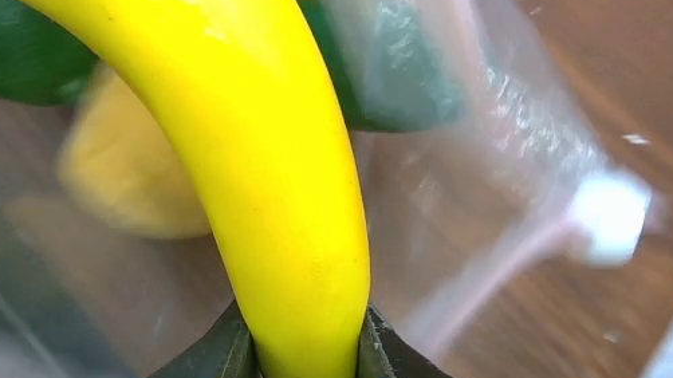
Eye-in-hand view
Which is it in the photo: is the zip-top bag near (x=503, y=130) to the left or to the right of the banana near (x=262, y=184)?
Right

Imagine the robot picked up the banana near (x=262, y=184) and placed it at the zip-top bag near (x=503, y=130). Would it have moved the object closer to the camera or farther from the camera?
Farther

